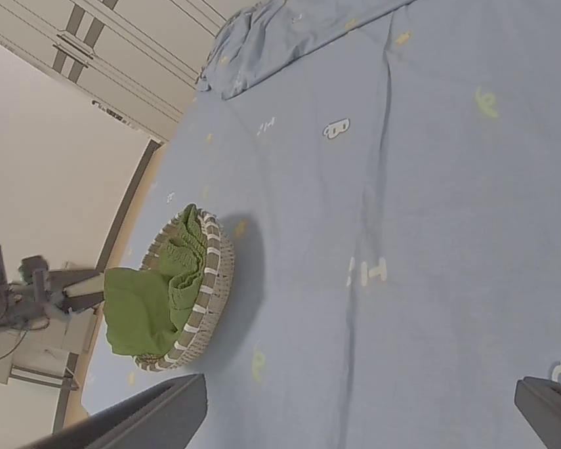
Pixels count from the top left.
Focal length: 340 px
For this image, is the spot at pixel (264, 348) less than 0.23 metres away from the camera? no
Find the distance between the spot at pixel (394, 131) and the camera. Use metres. 0.410
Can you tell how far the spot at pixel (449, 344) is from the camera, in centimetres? 25.5
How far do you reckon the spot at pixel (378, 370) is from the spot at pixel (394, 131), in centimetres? 28.8
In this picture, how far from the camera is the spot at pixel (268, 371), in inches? 15.9
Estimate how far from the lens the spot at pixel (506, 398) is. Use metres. 0.201
